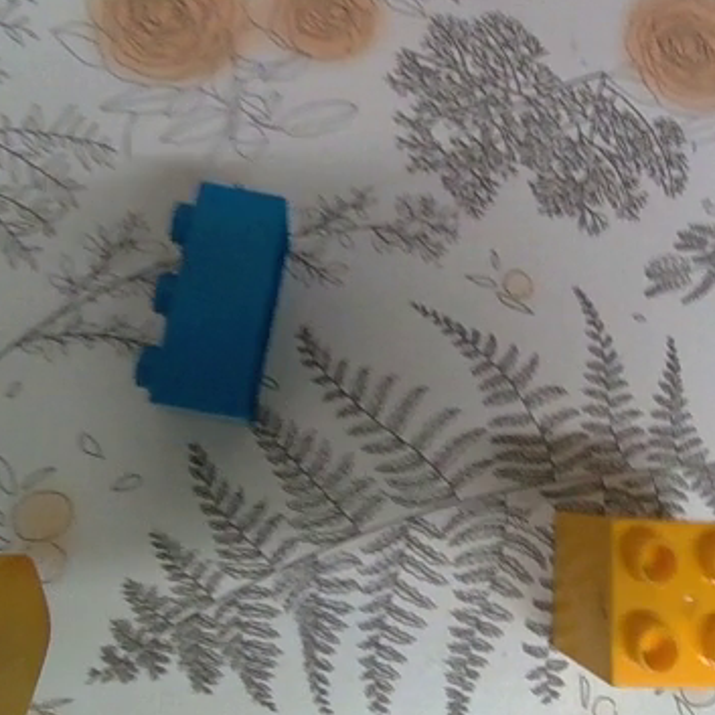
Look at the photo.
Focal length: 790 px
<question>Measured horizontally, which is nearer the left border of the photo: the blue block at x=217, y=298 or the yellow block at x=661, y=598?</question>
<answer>The blue block.</answer>
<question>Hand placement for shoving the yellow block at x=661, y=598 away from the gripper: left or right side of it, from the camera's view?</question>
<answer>Left.</answer>
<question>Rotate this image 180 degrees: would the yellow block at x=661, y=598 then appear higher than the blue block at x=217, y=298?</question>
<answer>Yes.</answer>
